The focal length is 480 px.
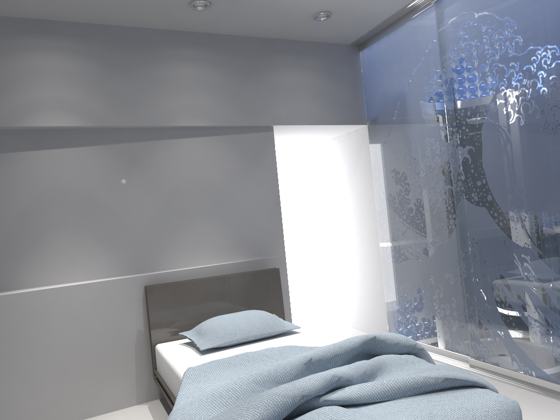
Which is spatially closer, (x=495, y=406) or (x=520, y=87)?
(x=495, y=406)

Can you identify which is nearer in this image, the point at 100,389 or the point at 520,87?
the point at 520,87

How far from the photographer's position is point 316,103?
4.29m

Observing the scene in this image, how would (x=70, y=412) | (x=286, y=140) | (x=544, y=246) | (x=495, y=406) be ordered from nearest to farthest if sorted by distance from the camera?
(x=495, y=406) < (x=544, y=246) < (x=70, y=412) < (x=286, y=140)

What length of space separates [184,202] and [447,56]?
87.7 inches

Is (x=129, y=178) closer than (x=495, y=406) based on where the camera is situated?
No

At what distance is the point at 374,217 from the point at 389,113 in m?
0.97

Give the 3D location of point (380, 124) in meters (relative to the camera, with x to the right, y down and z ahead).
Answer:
(0.89, -0.75, 4.30)

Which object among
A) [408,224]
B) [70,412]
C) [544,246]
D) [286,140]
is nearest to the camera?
[544,246]

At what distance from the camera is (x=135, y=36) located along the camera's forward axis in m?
3.65

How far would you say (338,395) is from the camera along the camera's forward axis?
1.86 meters

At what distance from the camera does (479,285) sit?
337cm

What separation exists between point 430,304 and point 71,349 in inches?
105

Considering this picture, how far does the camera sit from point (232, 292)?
366 cm

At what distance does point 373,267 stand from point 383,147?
3.75 feet

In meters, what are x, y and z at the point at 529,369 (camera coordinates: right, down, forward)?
(1.57, 1.01, 3.05)

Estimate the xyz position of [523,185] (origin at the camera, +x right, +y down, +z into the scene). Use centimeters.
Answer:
(150, -15, 298)

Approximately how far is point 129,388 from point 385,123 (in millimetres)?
2936

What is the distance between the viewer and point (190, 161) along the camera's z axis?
3820mm

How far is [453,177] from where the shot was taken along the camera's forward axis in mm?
3508

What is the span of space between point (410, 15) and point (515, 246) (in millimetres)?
1973

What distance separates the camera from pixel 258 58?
407 cm

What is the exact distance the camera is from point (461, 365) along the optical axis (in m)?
3.58
